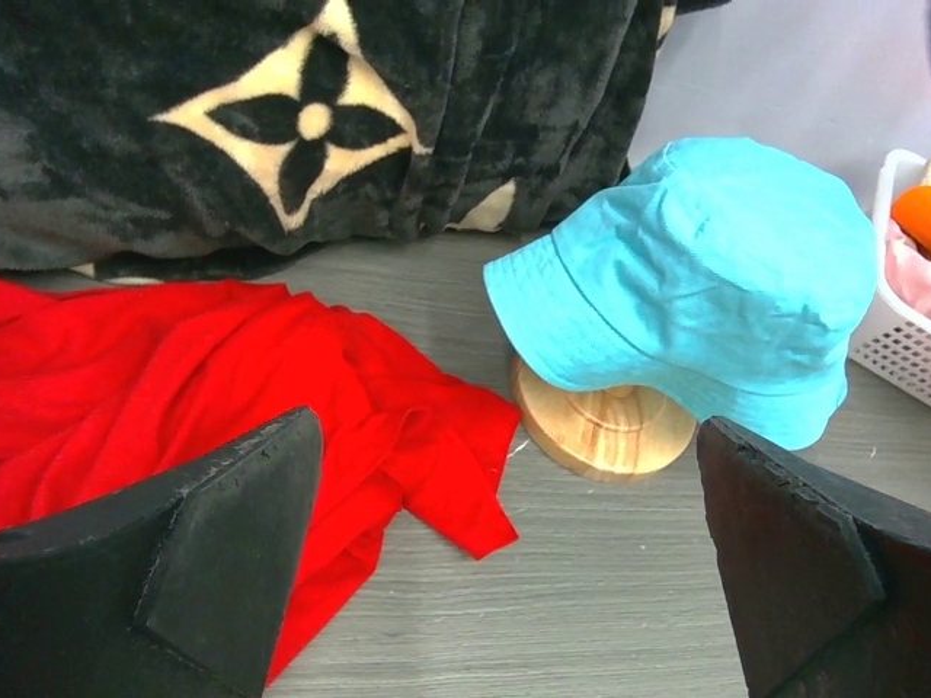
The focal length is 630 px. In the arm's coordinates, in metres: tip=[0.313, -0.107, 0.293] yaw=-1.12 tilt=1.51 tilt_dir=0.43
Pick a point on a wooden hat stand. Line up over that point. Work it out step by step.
Wooden hat stand: at (617, 432)
Spot straight below the gripper: (365, 653)
Offset right in the image ≈ 0.159 m
Offset up in the image ≈ 0.154 m
Image right, in the arm's axes = (cos(yaw), sin(yaw)) = (cos(-1.12), sin(-1.12)) = (0.436, -0.900)
Image up, in the arm's axes = (-sin(yaw), cos(yaw)) = (0.900, 0.436)
Move = offset right × image right + offset up × image up = 0.159 × (0.436, -0.900) + 0.154 × (0.900, 0.436) = (0.208, -0.076) m
Target = tip + move = (0.313, -0.107) + (0.208, -0.076) = (0.521, -0.183) m
Length of the move = √(0.208² + (-0.076)²) = 0.221 m
Lined up before the move (within 0.02 m)? 0.221 ≥ 0.02, so no
